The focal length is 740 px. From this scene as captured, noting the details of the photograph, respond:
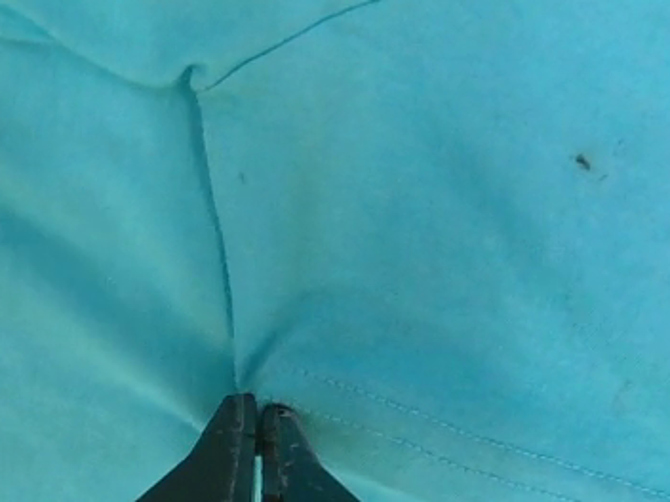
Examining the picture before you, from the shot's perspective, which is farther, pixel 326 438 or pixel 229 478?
pixel 326 438

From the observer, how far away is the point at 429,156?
14.2 centimetres

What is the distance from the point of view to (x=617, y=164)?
14.9 cm

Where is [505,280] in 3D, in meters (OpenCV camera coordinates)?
(0.033, 0.006, 0.149)

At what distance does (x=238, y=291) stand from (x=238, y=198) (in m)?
0.018

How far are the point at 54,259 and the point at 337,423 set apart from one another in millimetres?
64

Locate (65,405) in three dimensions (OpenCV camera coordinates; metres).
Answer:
(-0.053, 0.030, 0.140)

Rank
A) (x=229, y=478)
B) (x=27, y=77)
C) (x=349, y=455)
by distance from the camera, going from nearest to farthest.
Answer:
(x=229, y=478)
(x=27, y=77)
(x=349, y=455)

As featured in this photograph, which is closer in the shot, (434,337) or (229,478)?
(229,478)

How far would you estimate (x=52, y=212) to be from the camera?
13.4 centimetres

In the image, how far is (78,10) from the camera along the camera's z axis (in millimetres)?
126

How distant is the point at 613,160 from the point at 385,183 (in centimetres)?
4.4

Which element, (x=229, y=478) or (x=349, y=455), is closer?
(x=229, y=478)

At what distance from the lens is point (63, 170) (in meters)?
0.133

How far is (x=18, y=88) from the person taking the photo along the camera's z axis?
0.424 feet

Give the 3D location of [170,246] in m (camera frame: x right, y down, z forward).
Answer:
(-0.031, -0.001, 0.138)

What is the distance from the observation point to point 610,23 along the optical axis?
14.3 cm

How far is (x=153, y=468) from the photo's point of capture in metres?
0.146

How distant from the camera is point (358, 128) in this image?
13.9 cm

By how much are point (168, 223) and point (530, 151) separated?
0.226 feet

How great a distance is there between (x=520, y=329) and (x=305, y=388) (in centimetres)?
4.5

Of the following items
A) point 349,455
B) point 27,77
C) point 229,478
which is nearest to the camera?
point 229,478

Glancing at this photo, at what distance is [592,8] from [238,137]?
68 mm
